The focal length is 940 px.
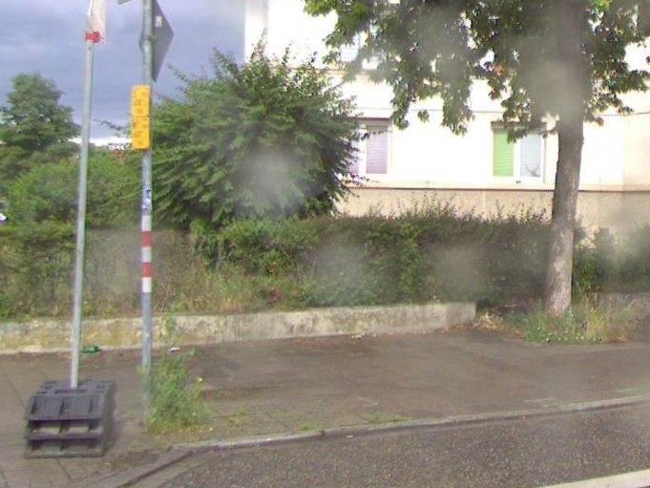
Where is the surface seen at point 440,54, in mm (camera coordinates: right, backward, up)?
(1345, -10779, 2110)

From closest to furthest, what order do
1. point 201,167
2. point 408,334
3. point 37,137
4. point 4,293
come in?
1. point 4,293
2. point 408,334
3. point 201,167
4. point 37,137

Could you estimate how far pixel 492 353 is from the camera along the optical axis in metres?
11.8

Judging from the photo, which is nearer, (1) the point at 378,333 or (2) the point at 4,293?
(2) the point at 4,293

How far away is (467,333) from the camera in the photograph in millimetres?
11131

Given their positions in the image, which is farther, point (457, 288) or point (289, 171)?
point (289, 171)

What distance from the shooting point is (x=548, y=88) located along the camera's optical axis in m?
11.8

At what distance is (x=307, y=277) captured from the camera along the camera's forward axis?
429 inches

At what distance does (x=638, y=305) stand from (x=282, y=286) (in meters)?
5.12

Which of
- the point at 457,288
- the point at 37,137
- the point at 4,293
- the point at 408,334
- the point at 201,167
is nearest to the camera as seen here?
the point at 4,293

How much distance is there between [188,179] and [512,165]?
14.1 m

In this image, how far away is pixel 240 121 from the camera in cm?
1433

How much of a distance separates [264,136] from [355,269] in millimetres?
3881

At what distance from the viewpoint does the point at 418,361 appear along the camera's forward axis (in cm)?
907

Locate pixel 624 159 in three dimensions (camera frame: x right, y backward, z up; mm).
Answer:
(8587, -25963, 2291)

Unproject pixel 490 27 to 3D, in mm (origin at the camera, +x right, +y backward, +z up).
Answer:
(1965, -10944, 2479)

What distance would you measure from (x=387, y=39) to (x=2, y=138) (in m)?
41.3

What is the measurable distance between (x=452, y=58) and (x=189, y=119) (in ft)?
17.3

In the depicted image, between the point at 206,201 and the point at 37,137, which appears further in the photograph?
the point at 37,137

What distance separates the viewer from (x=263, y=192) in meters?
14.8

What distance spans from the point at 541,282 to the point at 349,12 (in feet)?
13.4

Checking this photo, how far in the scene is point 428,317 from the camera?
37.4ft

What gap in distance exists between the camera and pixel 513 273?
11983 millimetres
